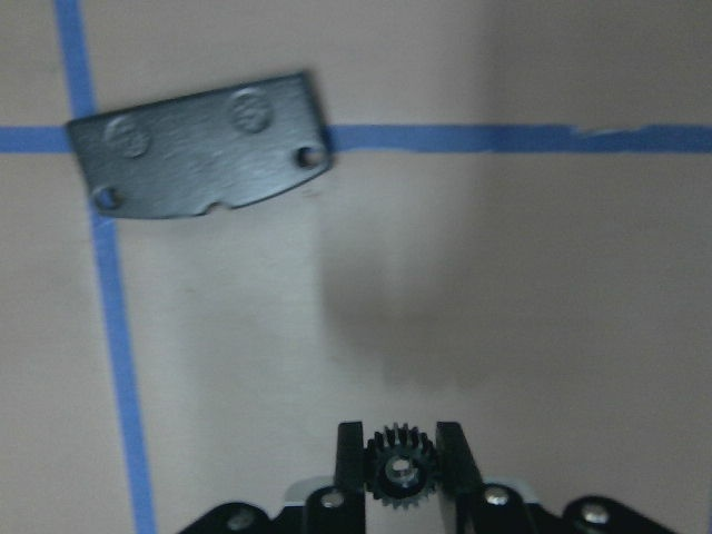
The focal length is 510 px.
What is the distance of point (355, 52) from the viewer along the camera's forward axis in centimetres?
17.2

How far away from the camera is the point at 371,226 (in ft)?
0.61

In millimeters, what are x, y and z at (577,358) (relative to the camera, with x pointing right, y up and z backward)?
(83, -35, -196)

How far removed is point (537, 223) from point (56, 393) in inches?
7.89

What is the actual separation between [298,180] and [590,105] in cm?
10.1

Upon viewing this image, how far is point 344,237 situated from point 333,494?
0.312 ft

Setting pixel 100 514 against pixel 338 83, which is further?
pixel 100 514

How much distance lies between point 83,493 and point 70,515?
14 millimetres

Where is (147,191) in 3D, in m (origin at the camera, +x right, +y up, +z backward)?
(-0.075, 0.026, -0.180)

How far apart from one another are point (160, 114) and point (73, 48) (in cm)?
4.0

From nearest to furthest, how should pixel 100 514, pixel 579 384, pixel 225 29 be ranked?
pixel 225 29
pixel 579 384
pixel 100 514

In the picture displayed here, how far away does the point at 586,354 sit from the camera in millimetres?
196

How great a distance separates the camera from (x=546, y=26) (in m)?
0.17

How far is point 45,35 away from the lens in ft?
0.58

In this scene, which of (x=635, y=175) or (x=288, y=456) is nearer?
(x=635, y=175)

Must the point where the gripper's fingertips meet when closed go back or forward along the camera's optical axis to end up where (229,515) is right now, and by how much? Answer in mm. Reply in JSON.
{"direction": "back", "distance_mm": 56}

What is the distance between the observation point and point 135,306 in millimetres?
198

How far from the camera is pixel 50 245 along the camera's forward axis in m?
0.19

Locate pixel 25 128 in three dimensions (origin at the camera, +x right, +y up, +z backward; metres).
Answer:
(-0.120, 0.049, -0.183)

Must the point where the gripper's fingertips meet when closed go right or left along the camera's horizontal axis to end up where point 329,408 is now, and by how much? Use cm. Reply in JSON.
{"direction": "left", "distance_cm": 2.4}

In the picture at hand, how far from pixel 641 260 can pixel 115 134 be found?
0.626 ft

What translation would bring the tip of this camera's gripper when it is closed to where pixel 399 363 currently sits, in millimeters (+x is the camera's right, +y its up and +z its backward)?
(3, 21, -38)

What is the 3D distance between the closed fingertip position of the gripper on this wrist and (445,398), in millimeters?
46

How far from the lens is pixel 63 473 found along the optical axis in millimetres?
218

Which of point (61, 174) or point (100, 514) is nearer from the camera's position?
point (61, 174)

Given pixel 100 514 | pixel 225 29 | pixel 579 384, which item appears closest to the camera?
pixel 225 29

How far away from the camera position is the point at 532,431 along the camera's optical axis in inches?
7.99
